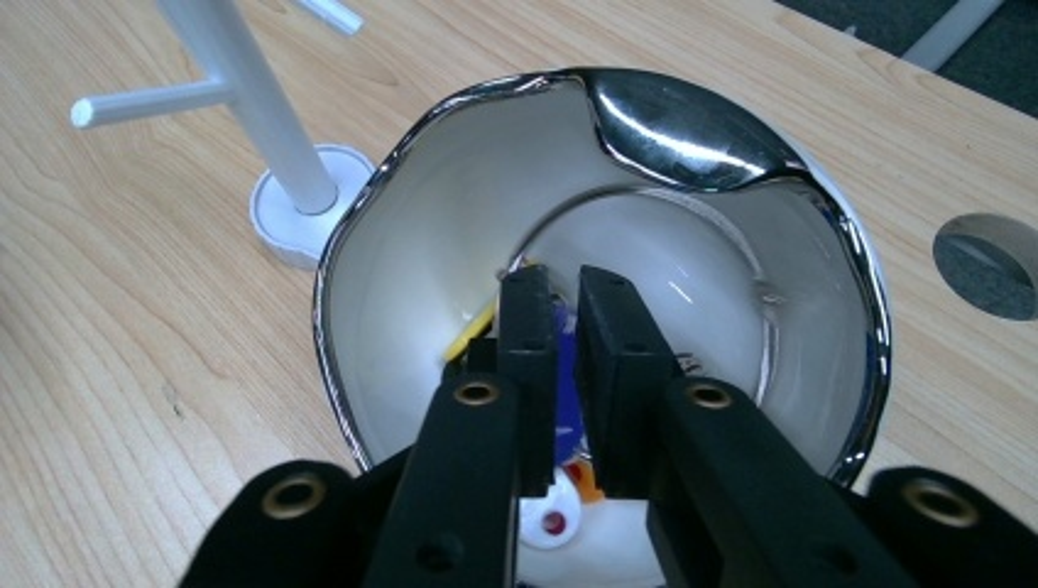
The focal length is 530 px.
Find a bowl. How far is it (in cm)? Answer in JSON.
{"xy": [566, 167], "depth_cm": 15.4}
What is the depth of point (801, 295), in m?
0.131
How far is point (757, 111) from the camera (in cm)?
25.9
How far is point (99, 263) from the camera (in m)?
0.247
